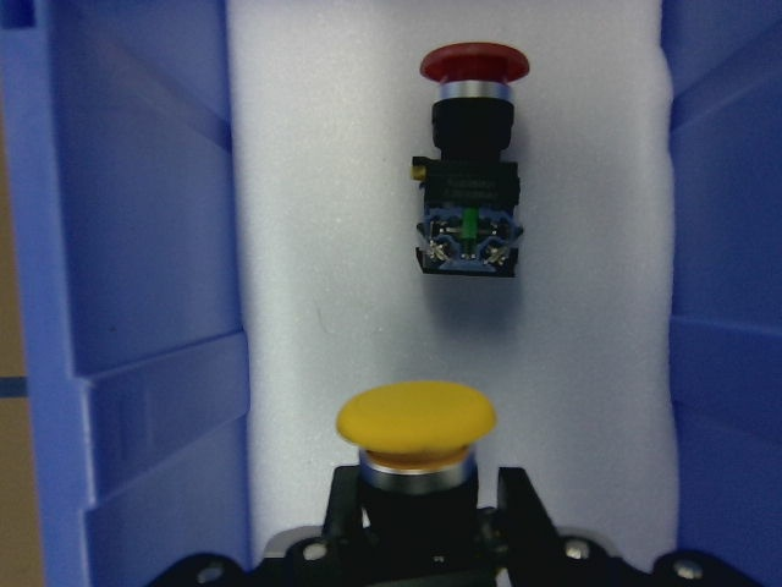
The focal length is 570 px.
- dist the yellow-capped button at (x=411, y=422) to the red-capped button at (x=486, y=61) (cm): 12.6
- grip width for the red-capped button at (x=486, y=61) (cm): 1.1
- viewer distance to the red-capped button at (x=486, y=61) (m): 0.190
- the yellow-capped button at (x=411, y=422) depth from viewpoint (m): 0.132
